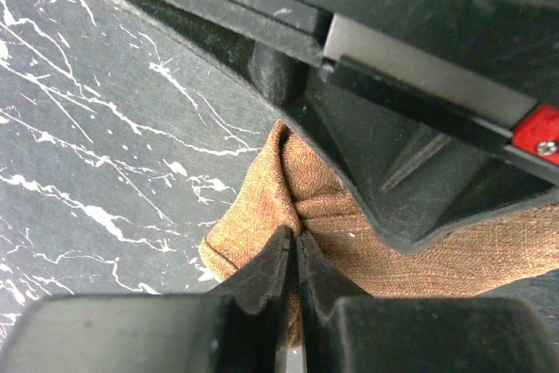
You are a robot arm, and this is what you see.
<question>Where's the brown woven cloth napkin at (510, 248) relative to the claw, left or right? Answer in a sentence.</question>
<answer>That's right.</answer>
